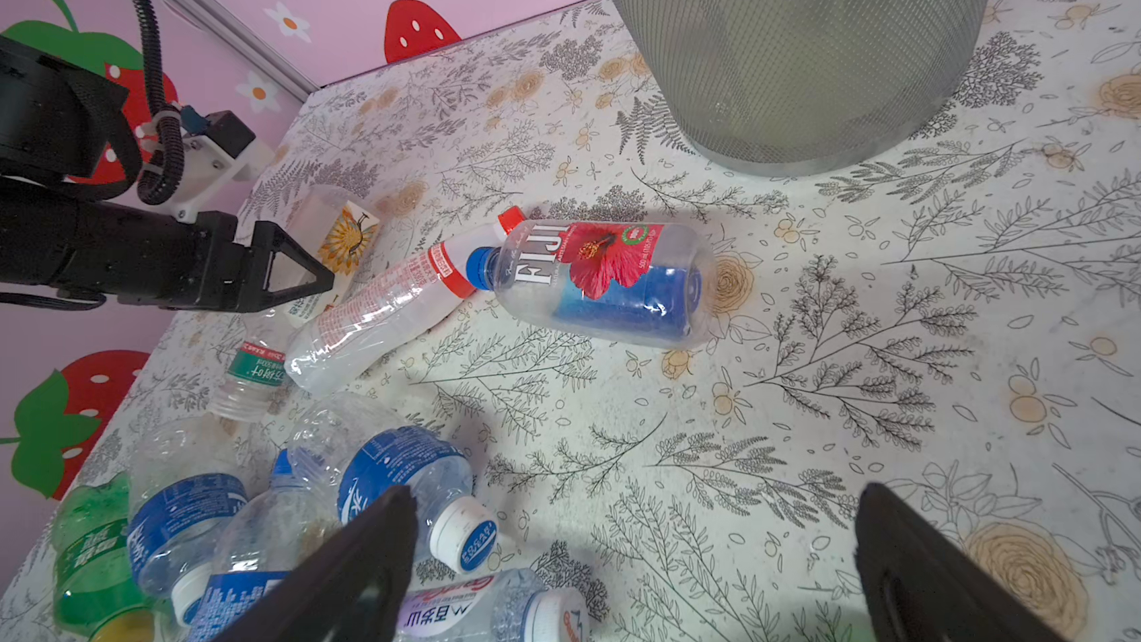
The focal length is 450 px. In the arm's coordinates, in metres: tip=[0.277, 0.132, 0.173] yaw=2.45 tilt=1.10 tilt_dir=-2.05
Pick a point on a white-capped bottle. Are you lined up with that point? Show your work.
White-capped bottle: pixel (345, 474)
Where the gripper would land, going straight down: (768, 554)
Gap right in the image ≈ -0.228 m
Gap up in the image ≈ 0.038 m
Image right, in the arm's axes = (cos(yaw), sin(yaw)) = (cos(2.45), sin(2.45)) = (-0.770, 0.638)
Image up, in the arm's axes = (-sin(yaw), cos(yaw)) = (-0.638, -0.770)
Move = gap right * image right + gap up * image up = -0.228 * (-0.770, 0.638) + 0.038 * (-0.638, -0.770) = (0.151, -0.175) m
Target = tip + move = (0.277, 0.132) + (0.151, -0.175) = (0.428, -0.043) m
Length of the move = sqrt(0.151^2 + (-0.175)^2) = 0.231 m
Lined up (within 0.02 m)? 0.231 >= 0.02, so no
